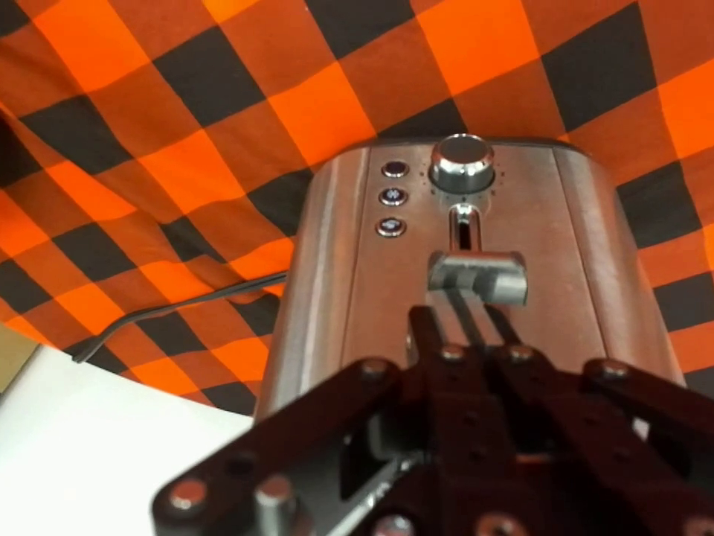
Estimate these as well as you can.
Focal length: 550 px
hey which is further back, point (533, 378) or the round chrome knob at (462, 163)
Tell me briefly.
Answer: The round chrome knob at (462, 163).
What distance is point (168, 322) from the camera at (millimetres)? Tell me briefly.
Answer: 397 mm or so.
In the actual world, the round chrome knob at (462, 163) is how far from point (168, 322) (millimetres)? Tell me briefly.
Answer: ~265 mm
